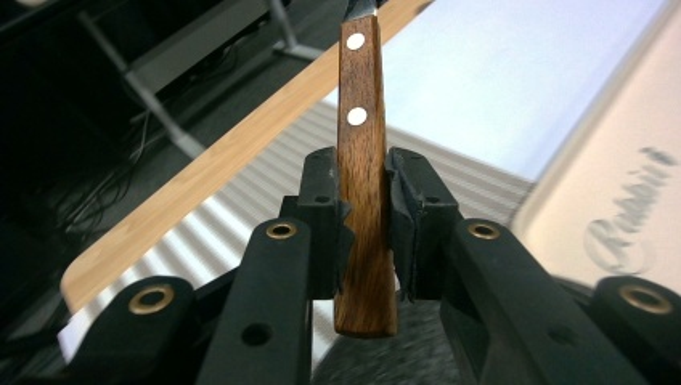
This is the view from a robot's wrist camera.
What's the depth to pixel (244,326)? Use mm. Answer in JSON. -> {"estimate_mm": 52}
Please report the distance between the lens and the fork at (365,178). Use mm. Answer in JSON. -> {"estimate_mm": 114}
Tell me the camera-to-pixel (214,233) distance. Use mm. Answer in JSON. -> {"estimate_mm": 296}
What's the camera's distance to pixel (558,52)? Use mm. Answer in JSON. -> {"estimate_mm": 324}
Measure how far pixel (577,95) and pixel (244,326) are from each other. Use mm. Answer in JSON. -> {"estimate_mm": 328}
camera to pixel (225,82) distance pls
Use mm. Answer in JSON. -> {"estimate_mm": 1876}
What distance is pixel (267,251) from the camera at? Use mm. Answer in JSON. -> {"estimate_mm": 70}
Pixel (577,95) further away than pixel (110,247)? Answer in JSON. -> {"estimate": false}
